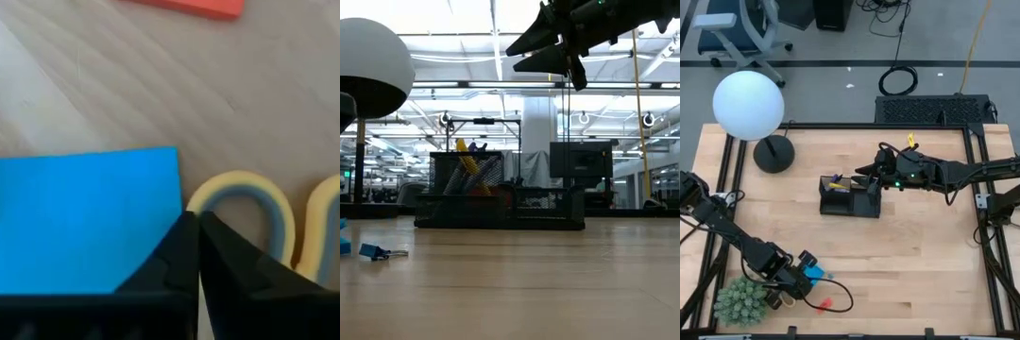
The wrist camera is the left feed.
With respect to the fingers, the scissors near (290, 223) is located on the right.
